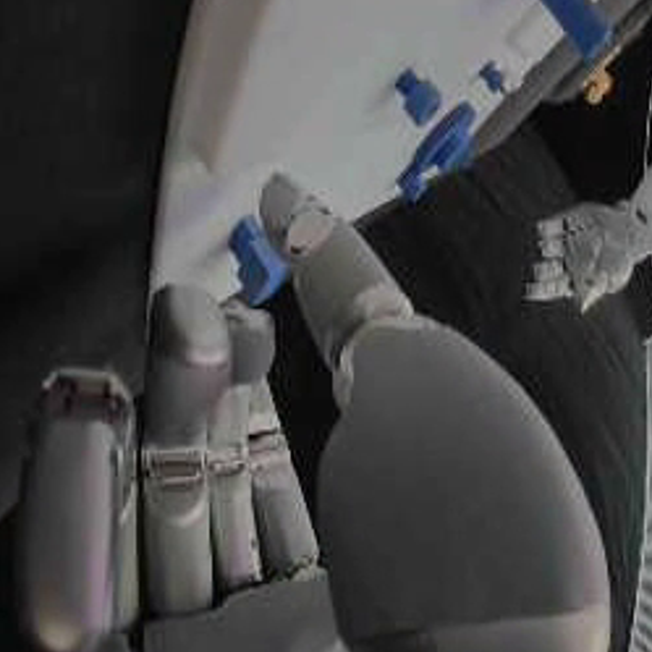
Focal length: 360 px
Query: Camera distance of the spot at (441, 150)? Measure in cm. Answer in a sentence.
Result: The range from the camera to the spot at (441, 150) is 27.0 cm.
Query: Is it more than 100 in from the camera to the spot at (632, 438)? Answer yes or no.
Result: no
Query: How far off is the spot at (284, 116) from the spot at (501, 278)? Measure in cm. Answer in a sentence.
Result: Going straight from the spot at (501, 278) to the spot at (284, 116) covers 136.1 cm.
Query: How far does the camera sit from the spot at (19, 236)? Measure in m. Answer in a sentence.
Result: From the lens, the spot at (19, 236) is about 0.073 m away.
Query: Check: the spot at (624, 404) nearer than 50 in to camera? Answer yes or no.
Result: no
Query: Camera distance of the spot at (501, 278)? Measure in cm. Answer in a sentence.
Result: From where the picture was taken, the spot at (501, 278) is about 126.6 cm away.
